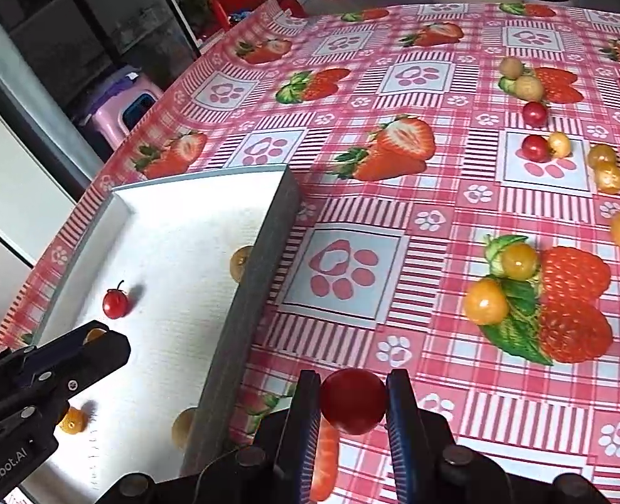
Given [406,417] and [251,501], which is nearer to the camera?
[251,501]

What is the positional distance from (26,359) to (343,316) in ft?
0.60

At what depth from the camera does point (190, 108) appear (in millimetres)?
462

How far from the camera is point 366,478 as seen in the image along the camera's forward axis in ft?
0.54

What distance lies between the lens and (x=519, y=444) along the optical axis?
147 mm

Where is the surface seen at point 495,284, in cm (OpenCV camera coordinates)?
(9.5, 1.6, 18.3)

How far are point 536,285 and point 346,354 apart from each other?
0.384 ft

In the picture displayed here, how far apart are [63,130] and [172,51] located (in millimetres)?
964

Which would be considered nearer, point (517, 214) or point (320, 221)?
point (517, 214)

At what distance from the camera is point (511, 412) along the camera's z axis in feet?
0.52

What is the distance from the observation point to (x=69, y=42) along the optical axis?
127.8 cm

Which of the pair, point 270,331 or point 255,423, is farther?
point 270,331

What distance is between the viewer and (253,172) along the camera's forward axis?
0.29 meters

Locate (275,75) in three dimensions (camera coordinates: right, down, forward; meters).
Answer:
(-0.050, -0.240, 0.484)

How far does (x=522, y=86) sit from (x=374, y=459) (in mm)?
313

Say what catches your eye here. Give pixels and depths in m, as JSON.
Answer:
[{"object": "red cherry tomato", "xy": [353, 400], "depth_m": 0.103}]

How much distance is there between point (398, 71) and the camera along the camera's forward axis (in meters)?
0.39

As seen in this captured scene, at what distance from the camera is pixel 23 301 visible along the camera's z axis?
0.988 ft
